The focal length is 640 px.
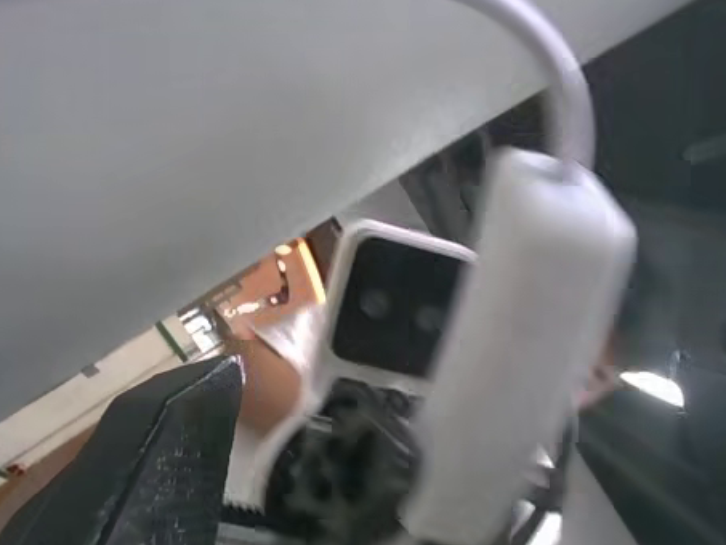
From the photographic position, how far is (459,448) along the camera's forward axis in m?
0.084

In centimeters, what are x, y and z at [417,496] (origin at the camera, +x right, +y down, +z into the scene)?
(0.8, 3.3, 9.0)

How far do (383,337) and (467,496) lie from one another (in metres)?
0.108

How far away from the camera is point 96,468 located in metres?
0.068

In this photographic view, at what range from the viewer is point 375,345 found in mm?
195

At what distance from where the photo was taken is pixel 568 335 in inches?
2.95

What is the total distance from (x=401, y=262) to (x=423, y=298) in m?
0.014

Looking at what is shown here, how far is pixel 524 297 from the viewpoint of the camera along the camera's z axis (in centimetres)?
7.3

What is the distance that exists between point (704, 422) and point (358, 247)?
0.119 m

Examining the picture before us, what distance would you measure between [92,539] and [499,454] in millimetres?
52

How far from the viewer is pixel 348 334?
19.3 cm

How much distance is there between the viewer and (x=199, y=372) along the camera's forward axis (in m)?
0.091

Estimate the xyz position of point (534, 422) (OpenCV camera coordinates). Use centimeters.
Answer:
(2.3, 2.0, 8.3)

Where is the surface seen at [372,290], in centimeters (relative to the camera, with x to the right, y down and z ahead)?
(0.3, 0.6, 19.4)

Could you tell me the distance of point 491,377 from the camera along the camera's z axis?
0.079 m

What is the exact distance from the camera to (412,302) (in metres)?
0.198
